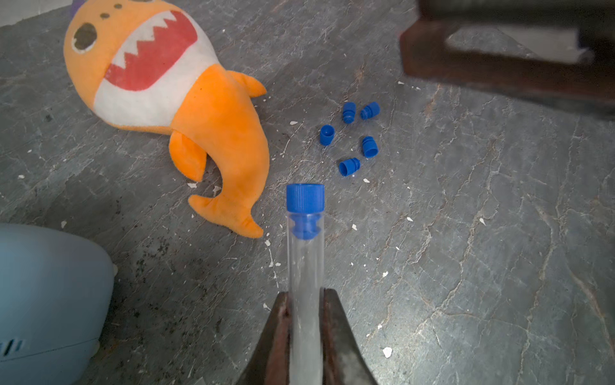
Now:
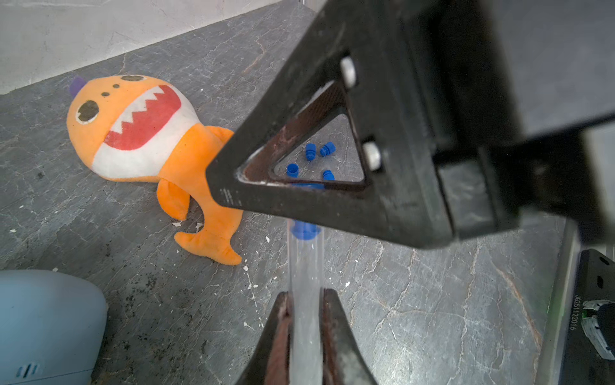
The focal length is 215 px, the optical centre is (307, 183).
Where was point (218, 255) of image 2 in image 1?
[237, 225]
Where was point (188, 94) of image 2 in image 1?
[207, 33]
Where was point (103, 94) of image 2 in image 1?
[102, 16]
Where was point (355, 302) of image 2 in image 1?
[393, 296]
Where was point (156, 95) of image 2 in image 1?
[166, 22]
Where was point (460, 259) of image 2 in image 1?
[527, 259]
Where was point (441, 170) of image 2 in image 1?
moved
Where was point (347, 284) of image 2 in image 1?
[385, 274]
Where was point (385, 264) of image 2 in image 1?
[432, 256]
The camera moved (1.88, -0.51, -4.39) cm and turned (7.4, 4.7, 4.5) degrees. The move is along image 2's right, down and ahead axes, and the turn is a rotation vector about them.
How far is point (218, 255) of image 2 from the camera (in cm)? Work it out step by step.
In image 1: (237, 225)
Lens distortion: small
Without the rotation = (237, 225) rotated by (-7.4, -4.7, -4.5) degrees = (219, 263)
Parallax in y = 263 - 255 = 8 px, too small to triangulate
Depth by eye ≈ 22.3 cm
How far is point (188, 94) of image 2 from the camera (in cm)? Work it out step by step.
In image 1: (207, 33)
Lens distortion: small, but non-square pixels can throw off triangulation
Depth by eye ≈ 35.3 cm
